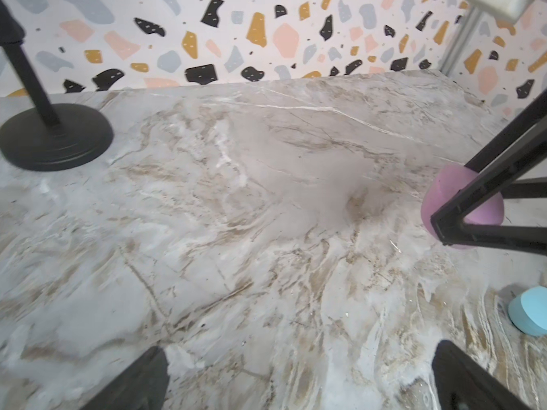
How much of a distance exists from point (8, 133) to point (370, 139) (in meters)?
0.493

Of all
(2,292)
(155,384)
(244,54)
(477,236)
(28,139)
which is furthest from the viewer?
(244,54)

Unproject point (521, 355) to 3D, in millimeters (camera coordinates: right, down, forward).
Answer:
(254, 144, 252)

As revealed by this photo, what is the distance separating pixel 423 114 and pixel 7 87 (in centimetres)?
70.7

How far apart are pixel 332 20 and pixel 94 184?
50.2 cm

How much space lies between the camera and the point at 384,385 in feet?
0.748

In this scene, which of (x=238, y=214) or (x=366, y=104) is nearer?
(x=238, y=214)

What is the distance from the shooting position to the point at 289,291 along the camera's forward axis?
274 millimetres

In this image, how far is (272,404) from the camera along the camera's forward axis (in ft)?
0.705

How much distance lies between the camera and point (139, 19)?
17.00 inches

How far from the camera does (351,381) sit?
0.228 metres

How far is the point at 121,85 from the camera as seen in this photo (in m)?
0.487

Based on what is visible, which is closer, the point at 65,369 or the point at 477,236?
the point at 477,236

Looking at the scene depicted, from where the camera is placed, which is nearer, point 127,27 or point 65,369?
point 65,369

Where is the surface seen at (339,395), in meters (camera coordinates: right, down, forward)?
(0.056, 0.150, 0.222)

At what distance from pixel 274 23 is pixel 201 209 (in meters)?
0.377

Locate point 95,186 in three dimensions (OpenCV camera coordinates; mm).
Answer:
(-203, -20, 333)

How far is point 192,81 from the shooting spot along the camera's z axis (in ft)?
1.725

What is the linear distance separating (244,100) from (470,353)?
46.1cm

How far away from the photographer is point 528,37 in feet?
1.804

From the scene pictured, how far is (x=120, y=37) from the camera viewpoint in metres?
0.440

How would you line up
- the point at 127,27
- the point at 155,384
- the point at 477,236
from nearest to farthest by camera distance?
the point at 155,384
the point at 477,236
the point at 127,27

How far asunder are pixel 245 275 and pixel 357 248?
13.4 cm
